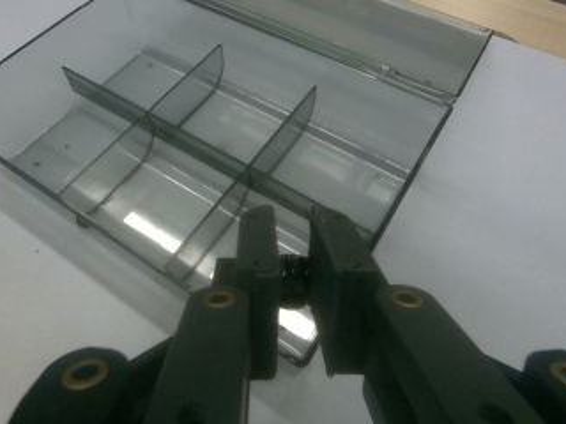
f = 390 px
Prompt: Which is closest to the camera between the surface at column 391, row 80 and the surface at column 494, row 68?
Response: the surface at column 391, row 80

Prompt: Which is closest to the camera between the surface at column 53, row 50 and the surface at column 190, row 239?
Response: the surface at column 190, row 239

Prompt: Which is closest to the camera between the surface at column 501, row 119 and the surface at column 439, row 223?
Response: the surface at column 439, row 223

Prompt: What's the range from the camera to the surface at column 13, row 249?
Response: 16.9 centimetres

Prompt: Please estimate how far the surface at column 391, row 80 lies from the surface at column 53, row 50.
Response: 16.5 centimetres

